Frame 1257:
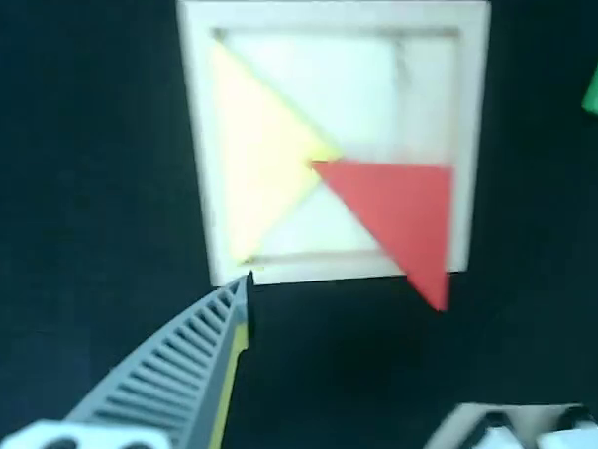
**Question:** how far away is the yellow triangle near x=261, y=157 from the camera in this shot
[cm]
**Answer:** 19.7 cm

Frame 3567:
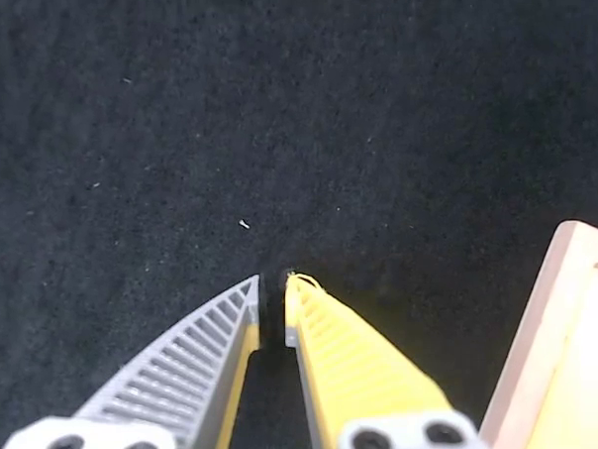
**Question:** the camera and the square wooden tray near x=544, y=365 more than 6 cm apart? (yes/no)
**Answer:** yes

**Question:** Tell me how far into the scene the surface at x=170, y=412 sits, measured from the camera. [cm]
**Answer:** 7.8 cm

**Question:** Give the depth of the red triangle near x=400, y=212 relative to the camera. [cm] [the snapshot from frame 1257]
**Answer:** 20.7 cm

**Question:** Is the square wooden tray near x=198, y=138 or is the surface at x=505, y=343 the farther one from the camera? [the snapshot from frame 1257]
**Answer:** the surface at x=505, y=343

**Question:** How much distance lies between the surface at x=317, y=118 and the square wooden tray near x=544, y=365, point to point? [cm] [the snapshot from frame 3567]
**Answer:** 9.8 cm

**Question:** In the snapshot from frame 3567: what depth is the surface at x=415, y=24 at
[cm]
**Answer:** 14.2 cm

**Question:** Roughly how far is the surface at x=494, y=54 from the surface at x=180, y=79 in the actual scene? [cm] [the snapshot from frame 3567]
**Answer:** 9.8 cm

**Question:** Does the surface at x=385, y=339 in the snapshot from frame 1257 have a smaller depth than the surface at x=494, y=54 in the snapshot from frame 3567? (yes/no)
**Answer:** no

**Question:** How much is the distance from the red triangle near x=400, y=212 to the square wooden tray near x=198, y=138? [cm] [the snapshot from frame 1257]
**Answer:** 9.6 cm

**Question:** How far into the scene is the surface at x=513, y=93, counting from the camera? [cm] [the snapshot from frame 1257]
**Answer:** 19.9 cm

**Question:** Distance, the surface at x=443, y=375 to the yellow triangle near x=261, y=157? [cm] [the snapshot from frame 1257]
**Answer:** 15.0 cm

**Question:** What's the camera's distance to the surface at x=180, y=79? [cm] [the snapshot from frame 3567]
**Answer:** 13.5 cm

